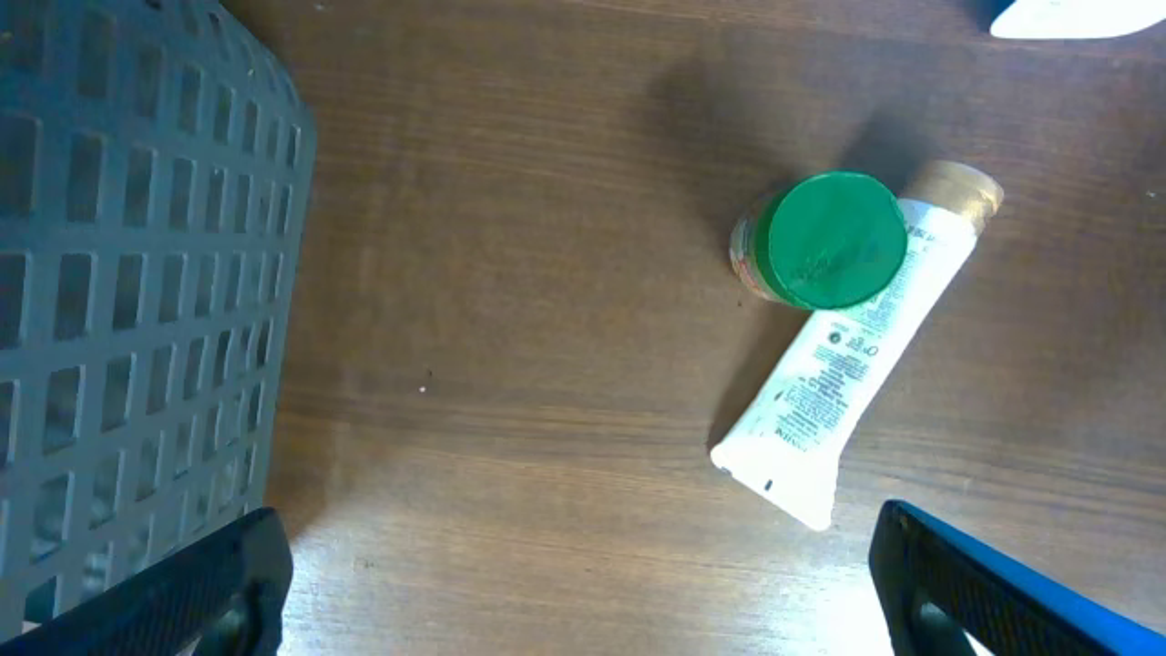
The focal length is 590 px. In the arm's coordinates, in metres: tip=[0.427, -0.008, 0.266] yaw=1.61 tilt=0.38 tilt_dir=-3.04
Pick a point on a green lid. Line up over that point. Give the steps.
Green lid: at (831, 230)
Spot straight below the gripper: (595, 349)
Gap right in the picture ~ 0.111 m
Gap up in the picture ~ 0.067 m
Picture right, in the arm's axes = (cos(yaw), sin(yaw)) = (cos(1.61), sin(1.61)) = (-0.039, 0.999)
Picture up, in the arm's axes = (-sin(yaw), cos(yaw)) = (-0.999, -0.039)
Move = gap right * picture right + gap up * picture up = 0.111 * (-0.039, 0.999) + 0.067 * (-0.999, -0.039) = (-0.071, 0.108) m
New position = tip + move = (0.427, -0.008) + (-0.071, 0.108) = (0.356, 0.100) m
Length of the move = sqrt((-0.071)**2 + 0.108**2) = 0.129 m
Lined up before moving (within 0.02 m)? 0.129 >= 0.02, so no
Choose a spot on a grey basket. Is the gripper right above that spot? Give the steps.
Grey basket: at (159, 130)
Spot straight below the gripper: (595, 349)
Gap right in the picture ~ -0.154 m
Gap up in the picture ~ 0.094 m
Picture right, in the arm's axes = (cos(yaw), sin(yaw)) = (cos(1.61), sin(1.61)) = (-0.039, 0.999)
Picture up, in the arm's axes = (-sin(yaw), cos(yaw)) = (-0.999, -0.039)
Move = gap right * picture right + gap up * picture up = -0.154 * (-0.039, 0.999) + 0.094 * (-0.999, -0.039) = (-0.088, -0.158) m
New position = tip + move = (0.427, -0.008) + (-0.088, -0.158) = (0.339, -0.166) m
Length of the move = sqrt((-0.088)**2 + (-0.158)**2) = 0.181 m
Lined up (within 0.02 m)? 0.181 >= 0.02, so no
